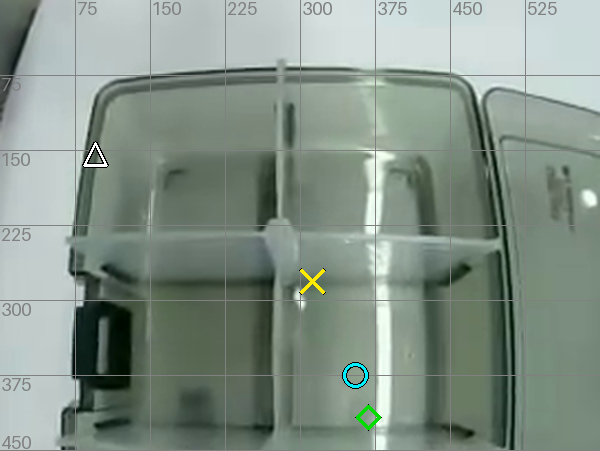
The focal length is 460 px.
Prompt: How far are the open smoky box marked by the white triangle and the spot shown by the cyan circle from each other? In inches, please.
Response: 4.3 inches.

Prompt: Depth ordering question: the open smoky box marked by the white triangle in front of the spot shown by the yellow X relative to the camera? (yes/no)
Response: Yes.

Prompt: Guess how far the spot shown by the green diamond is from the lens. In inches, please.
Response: 5.6 inches.

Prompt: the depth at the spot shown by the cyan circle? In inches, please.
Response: 5.8 inches.

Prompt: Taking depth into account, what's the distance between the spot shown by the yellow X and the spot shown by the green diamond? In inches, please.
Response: 1.9 inches.

